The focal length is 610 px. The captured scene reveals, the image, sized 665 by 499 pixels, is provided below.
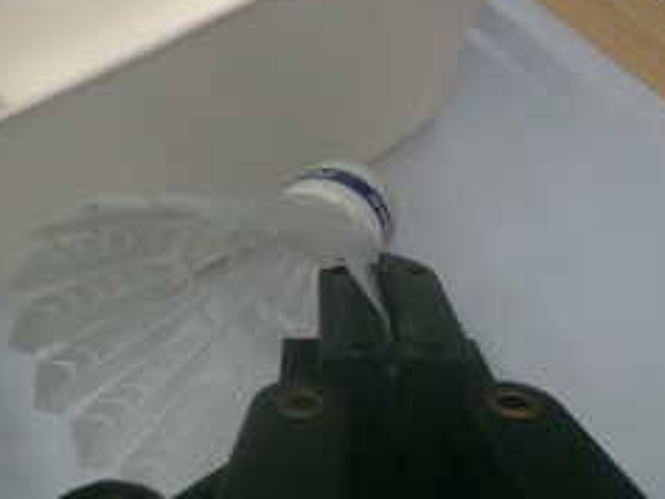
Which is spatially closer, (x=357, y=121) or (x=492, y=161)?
(x=357, y=121)

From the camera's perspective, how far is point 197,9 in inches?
14.52

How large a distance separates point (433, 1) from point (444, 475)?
197mm

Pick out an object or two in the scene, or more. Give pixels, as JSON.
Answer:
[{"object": "white feathered shuttlecock", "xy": [195, 287]}]

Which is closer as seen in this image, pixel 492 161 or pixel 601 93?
pixel 492 161

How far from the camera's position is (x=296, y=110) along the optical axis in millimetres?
224

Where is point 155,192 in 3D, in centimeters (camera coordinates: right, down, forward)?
(-6.0, -1.9, 20.5)

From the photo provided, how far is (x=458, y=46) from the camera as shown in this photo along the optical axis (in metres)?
0.277

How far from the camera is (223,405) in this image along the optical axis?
0.147m

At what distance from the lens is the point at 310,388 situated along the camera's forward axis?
0.075 metres

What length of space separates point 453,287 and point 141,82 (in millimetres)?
180

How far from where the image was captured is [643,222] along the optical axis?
12.42 inches

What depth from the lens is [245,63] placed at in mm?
184

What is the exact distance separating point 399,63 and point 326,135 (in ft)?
0.135

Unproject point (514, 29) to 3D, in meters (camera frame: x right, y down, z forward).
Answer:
(0.110, -0.133, 0.377)

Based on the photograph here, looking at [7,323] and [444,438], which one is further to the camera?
[7,323]

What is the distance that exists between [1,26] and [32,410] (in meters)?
0.199

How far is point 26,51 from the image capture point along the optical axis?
0.328 m
